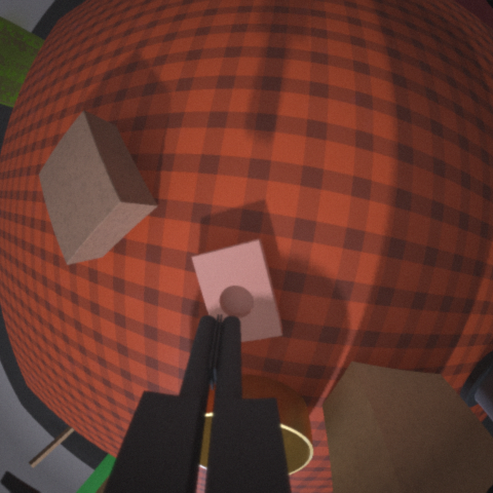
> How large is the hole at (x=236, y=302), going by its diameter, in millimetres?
27
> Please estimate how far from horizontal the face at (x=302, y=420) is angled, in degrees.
87
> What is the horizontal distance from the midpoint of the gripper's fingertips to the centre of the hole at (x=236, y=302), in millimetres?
3
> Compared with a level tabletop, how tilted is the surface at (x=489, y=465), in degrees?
90
